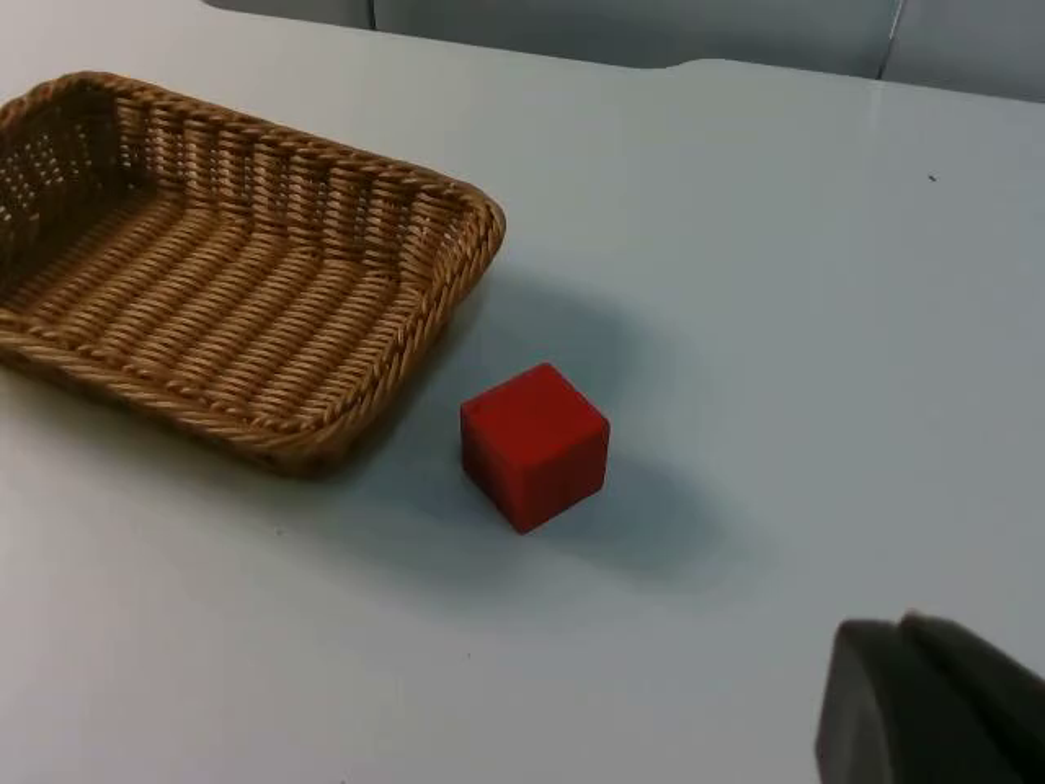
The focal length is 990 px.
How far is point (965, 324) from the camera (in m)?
0.567
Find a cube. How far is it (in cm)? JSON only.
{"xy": [534, 443], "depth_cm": 44.0}
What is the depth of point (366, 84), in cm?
72.8
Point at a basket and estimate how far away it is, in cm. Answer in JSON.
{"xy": [214, 294], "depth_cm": 55.9}
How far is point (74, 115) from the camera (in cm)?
58.5
